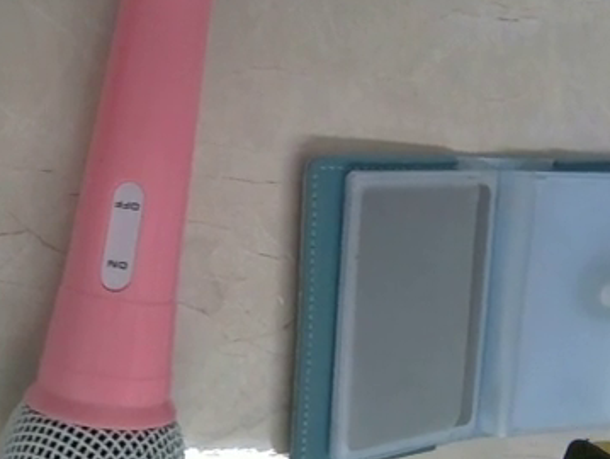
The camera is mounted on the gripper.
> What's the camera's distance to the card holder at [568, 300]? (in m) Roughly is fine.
~0.25 m
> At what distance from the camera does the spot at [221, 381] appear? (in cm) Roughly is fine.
~21 cm
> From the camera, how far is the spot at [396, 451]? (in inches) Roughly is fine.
~9 in
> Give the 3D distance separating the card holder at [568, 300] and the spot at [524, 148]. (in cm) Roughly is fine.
~6 cm
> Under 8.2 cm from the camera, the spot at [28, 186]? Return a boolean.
false
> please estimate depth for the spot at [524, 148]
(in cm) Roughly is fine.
~25 cm
